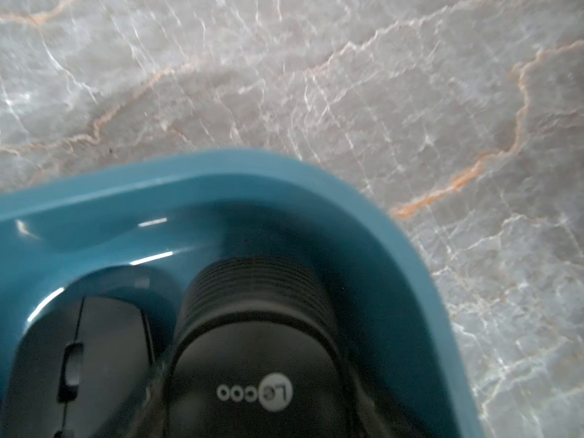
**Question:** What is the depth value of the black mouse @ (x=111, y=358)?
a: 469 millimetres
b: 143 millimetres
c: 259 millimetres
d: 79 millimetres
**Answer:** d

**Question:** How far away does the point at (x=500, y=360) sit from the point where this was shot?
a: 213 millimetres
b: 133 millimetres
c: 83 millimetres
d: 52 millimetres
**Answer:** b

**Question:** what is distance of the point at (x=412, y=63) to the camera
a: 140 millimetres
b: 88 millimetres
**Answer:** a

**Question:** What's nearer the camera in this picture, the point at (x=477, y=39) or the point at (x=135, y=99)?
a: the point at (x=477, y=39)
b: the point at (x=135, y=99)
**Answer:** b

**Question:** From where this photo was taken, how far away is the point at (x=499, y=390)?
a: 207 millimetres
b: 132 millimetres
**Answer:** b

**Question:** Depth to the point at (x=338, y=85), please.
a: 200 millimetres
b: 305 millimetres
c: 132 millimetres
d: 87 millimetres
**Answer:** c

